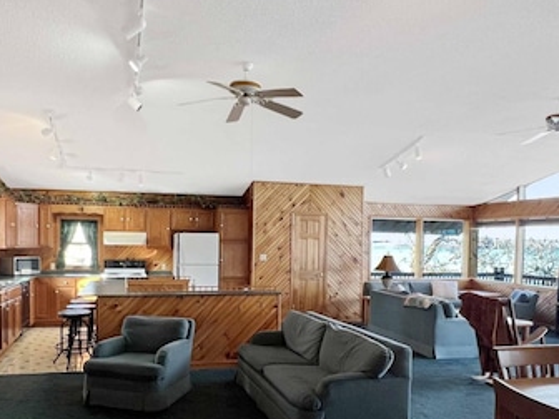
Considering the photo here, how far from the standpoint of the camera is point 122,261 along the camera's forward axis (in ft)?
28.7

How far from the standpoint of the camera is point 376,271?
26.0ft

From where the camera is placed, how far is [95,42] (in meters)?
4.11

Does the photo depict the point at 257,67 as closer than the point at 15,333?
Yes

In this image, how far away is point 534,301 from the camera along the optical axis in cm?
913

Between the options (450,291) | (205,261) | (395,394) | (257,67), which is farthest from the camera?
(450,291)

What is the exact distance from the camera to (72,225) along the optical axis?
8586 millimetres

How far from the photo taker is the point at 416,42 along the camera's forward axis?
4661mm

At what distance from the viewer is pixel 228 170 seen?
318 inches

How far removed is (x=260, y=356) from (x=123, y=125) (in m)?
3.69

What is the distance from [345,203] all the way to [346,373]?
20.0ft

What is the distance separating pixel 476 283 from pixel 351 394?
8314 mm

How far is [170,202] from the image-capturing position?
9.10 meters

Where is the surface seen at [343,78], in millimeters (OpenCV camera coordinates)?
(655, -1394, 5328)

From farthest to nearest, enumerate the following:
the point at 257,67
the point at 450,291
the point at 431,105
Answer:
the point at 450,291
the point at 431,105
the point at 257,67

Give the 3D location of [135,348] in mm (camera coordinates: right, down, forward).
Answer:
(-1459, 1403, 4354)

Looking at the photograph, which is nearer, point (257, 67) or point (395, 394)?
point (395, 394)

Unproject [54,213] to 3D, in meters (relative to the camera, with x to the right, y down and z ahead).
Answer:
(-4.38, 0.09, 8.45)

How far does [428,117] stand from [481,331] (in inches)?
112

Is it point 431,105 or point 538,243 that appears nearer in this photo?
point 431,105

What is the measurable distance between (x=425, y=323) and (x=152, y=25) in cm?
522

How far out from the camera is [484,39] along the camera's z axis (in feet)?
15.3

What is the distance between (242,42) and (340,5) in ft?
2.98
